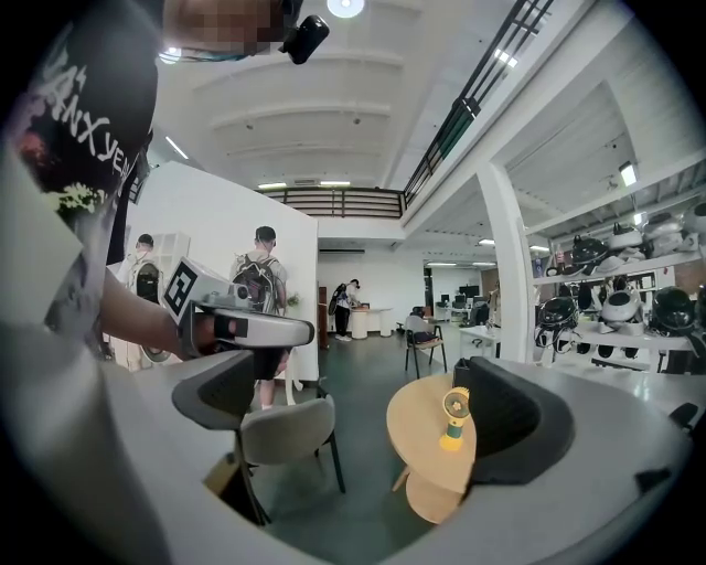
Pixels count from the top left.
> How far is pixel [290, 141] from me, looking through this camera, in metres? Reply in plain English.
Close to 4.2 metres.
> depth of pixel [316, 201]
I need it in metres. Reply in plain English.
3.6 metres, roughly.
> Which has the larger depth value, pixel [303, 283] or pixel [366, 296]? Reply in plain English.
That's pixel [366, 296].
> How far back from the lens is pixel [471, 344], in metres? Reply in plain English.
Its depth is about 3.5 metres.
